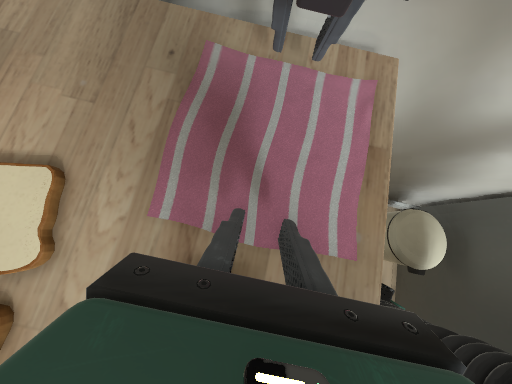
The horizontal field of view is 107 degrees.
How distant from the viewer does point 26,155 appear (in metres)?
0.22

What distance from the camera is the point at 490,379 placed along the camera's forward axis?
31.4cm

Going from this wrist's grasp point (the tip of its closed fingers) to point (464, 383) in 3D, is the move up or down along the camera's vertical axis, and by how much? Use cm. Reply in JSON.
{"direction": "down", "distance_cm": 1.7}

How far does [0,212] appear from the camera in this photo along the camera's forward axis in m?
0.20

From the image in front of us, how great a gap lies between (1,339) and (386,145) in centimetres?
47.0

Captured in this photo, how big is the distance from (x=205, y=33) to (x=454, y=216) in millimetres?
1209

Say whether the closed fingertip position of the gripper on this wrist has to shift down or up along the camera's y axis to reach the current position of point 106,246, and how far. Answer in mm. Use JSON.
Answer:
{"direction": "down", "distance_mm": 27}

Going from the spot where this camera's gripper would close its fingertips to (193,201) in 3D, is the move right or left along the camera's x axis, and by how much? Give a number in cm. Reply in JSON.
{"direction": "left", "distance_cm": 7.9}

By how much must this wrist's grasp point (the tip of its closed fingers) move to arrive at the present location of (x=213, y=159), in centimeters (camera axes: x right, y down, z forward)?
(-5.8, -7.2, 4.9)

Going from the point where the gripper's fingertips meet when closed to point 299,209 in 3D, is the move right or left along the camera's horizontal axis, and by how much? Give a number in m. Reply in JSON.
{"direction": "right", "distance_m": 0.047}

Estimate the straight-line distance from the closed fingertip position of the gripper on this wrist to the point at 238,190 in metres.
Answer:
0.06

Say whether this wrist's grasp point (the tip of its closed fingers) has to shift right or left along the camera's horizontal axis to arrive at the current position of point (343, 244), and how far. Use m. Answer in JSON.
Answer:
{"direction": "right", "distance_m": 0.097}

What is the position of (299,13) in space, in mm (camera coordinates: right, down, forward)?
(68, -278, 294)

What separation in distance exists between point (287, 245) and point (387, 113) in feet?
0.81

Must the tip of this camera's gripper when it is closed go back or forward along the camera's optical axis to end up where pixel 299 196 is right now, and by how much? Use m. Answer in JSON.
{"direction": "forward", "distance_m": 0.047}

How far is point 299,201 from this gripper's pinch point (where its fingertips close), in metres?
0.07

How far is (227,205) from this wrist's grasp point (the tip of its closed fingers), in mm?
58

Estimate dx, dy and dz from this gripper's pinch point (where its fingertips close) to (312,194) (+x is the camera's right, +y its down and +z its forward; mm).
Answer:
(64, -29, 49)

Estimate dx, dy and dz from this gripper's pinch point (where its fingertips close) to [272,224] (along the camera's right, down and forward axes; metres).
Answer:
(0.014, 0.006, 0.039)

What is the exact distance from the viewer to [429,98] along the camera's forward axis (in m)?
0.39
